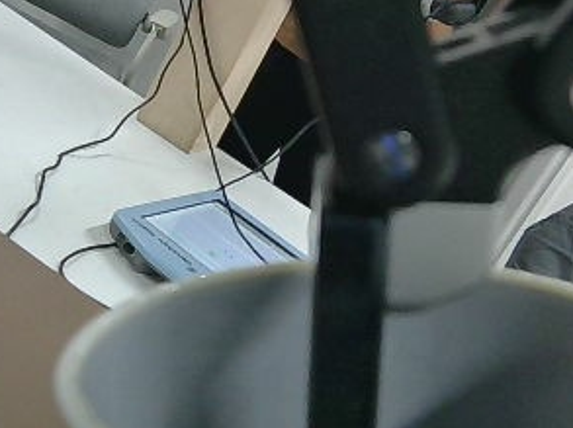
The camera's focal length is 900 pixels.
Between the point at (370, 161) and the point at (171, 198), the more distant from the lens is the point at (171, 198).
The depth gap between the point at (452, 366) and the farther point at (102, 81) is 116.7 centimetres.
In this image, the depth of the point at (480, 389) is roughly 15.1 centimetres.
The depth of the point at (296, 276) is 15.0 centimetres.
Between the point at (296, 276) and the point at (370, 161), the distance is 6.2 centimetres.
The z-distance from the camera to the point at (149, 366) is 13.8 centimetres.
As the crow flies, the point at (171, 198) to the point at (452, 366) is 94.2 centimetres.
